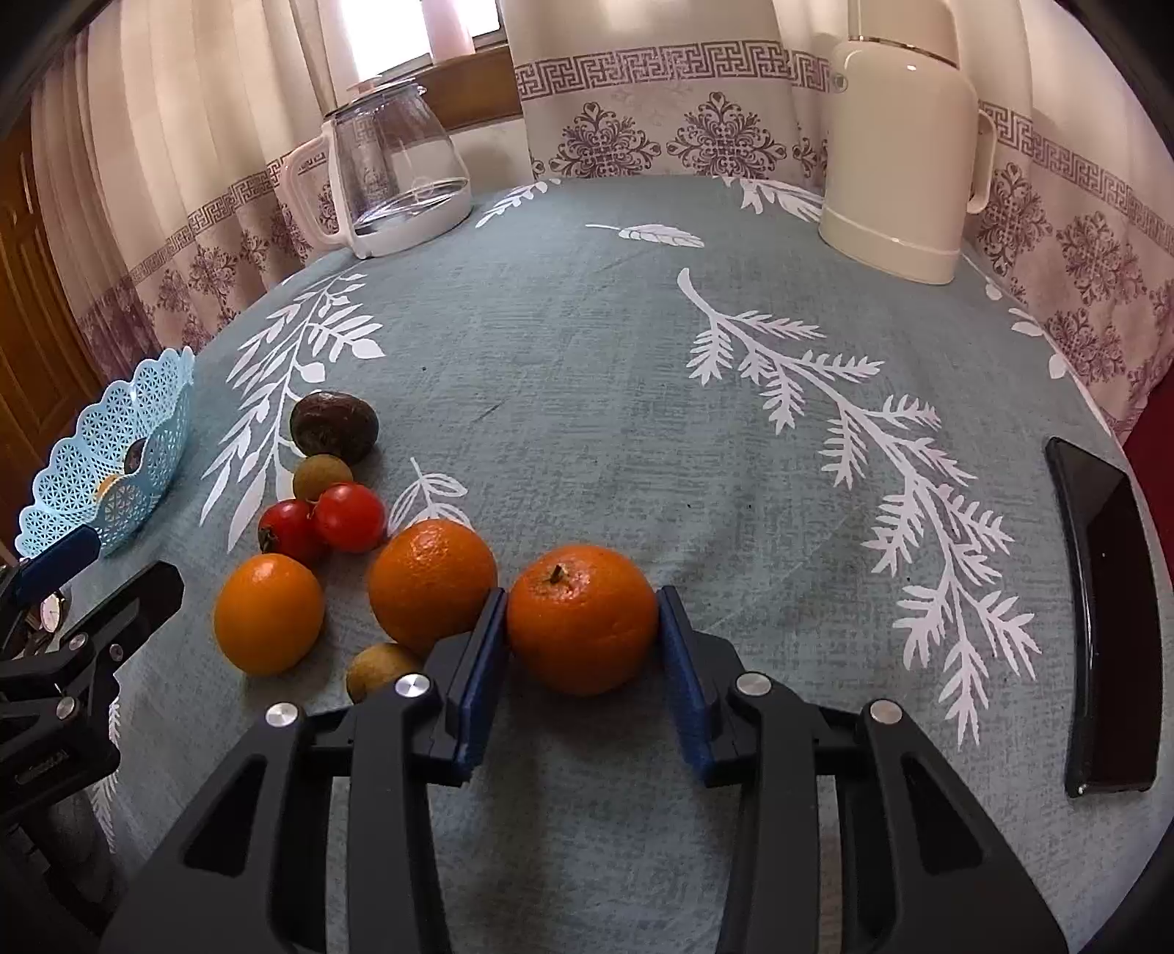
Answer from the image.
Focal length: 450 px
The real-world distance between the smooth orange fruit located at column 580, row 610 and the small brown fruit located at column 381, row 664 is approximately 0.058 m.
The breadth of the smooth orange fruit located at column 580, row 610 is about 0.037 m.
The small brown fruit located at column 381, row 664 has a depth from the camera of 0.107 m.
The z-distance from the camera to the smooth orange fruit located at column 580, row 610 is 0.101 m.
